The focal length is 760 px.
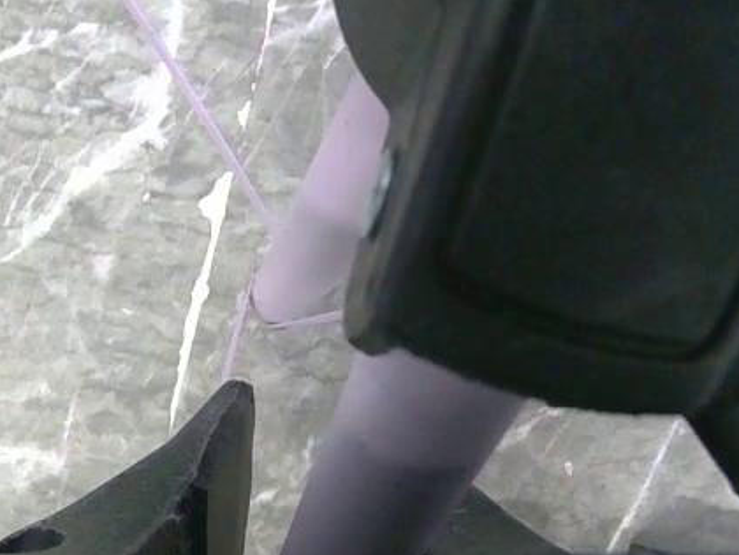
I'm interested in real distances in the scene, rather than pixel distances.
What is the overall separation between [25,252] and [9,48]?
3.12 inches

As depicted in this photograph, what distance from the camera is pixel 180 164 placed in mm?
297

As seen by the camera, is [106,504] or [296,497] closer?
[106,504]

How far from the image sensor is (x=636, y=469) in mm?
321

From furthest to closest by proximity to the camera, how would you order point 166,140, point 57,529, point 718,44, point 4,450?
1. point 166,140
2. point 4,450
3. point 57,529
4. point 718,44

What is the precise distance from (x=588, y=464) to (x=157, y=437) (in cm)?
17.6

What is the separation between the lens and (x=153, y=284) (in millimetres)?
288

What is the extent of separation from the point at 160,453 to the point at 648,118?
0.077 m

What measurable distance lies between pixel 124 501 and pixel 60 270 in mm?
215

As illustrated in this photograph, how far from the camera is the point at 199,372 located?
28.7 centimetres

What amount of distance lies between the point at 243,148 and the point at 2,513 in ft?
0.535

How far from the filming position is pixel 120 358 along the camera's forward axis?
0.281m

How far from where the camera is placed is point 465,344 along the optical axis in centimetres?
5.6

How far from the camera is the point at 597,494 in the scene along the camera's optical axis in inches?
12.42

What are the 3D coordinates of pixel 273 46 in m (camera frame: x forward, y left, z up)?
(0.312, 0.039, 0.093)

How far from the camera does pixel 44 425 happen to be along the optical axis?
27.2 centimetres

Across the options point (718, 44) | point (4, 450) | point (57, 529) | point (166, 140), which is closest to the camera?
point (718, 44)

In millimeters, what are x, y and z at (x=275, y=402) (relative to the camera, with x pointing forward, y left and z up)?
(291, 37, -48)

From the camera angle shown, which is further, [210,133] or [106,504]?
[210,133]

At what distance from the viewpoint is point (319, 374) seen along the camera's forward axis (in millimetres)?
298

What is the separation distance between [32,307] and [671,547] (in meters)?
0.276

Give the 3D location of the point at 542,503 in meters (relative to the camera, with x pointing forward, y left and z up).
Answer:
(0.309, -0.071, -0.092)

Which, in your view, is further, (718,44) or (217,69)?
(217,69)
